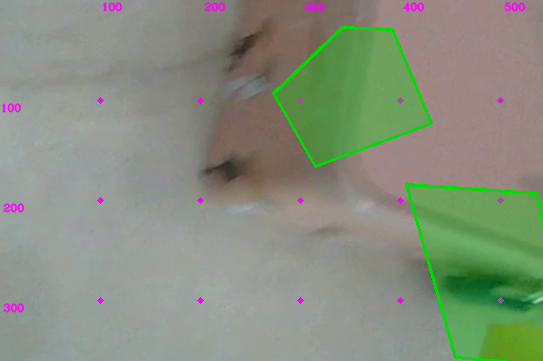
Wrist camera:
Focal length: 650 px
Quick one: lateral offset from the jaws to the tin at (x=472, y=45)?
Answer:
right by 7.6 centimeters
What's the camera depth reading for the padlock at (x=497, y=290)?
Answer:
~24.6 centimeters
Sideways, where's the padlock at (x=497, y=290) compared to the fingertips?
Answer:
right by 10.8 centimeters
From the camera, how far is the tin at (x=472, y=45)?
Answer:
~19.2 centimeters
